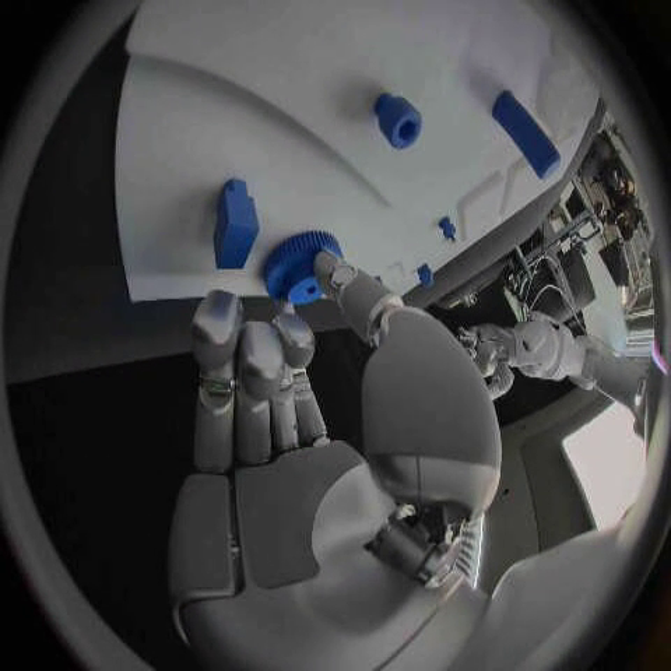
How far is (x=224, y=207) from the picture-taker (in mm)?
60

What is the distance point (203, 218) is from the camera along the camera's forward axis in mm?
72

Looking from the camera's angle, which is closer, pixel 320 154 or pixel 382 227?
pixel 320 154

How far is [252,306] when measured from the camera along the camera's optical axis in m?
0.178

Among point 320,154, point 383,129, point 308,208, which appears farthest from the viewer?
point 308,208

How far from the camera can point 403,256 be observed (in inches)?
7.98

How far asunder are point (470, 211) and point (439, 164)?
3.84 inches

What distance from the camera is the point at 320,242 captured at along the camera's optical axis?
11.8cm

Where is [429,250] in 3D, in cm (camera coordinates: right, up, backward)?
(13.0, 8.7, -21.5)

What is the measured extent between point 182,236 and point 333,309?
0.227 m

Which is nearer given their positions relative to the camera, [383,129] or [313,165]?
[383,129]

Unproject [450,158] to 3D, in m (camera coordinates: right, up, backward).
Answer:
(0.075, 0.087, -0.082)

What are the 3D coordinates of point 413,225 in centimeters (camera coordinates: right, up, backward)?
(7.7, 8.1, -15.3)

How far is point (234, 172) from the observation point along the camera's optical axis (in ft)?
0.202

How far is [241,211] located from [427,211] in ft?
0.494

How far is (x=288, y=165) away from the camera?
7.1cm

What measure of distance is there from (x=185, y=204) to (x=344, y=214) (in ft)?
0.302

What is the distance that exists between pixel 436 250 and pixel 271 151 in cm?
23.9

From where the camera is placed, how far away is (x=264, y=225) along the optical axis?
9.6cm

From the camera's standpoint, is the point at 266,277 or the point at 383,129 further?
the point at 266,277

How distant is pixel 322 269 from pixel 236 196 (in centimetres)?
6.0

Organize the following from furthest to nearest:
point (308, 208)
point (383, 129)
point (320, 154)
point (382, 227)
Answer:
point (382, 227)
point (308, 208)
point (320, 154)
point (383, 129)

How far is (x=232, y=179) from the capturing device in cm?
6.4
